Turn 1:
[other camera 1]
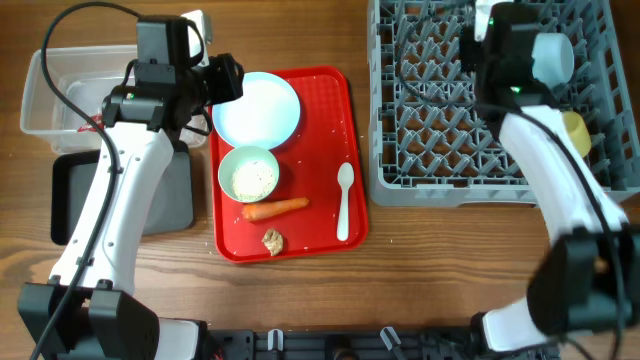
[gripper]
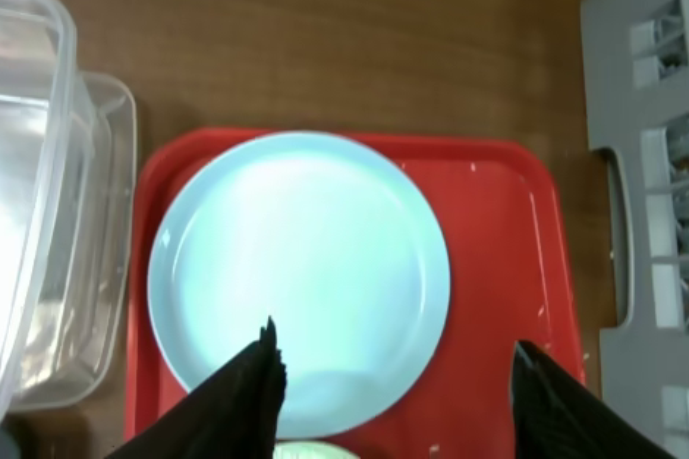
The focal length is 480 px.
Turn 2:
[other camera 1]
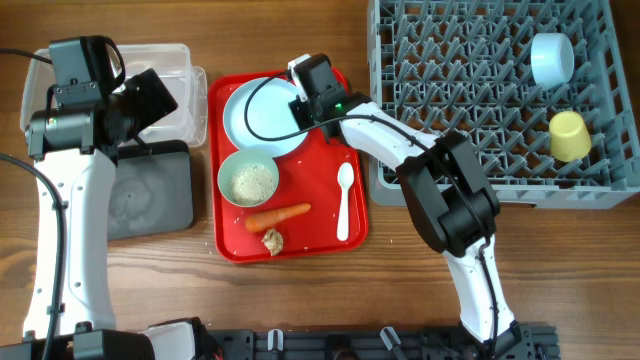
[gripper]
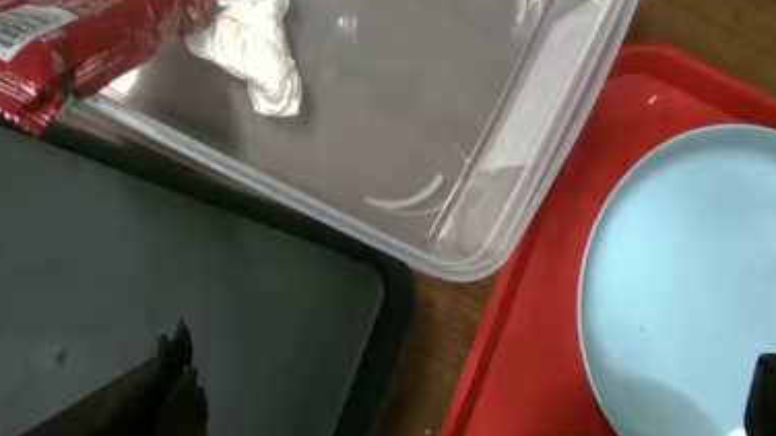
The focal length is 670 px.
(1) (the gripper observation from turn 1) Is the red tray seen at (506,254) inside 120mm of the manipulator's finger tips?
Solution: no
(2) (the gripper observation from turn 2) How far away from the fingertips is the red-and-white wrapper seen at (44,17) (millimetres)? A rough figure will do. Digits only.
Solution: 188
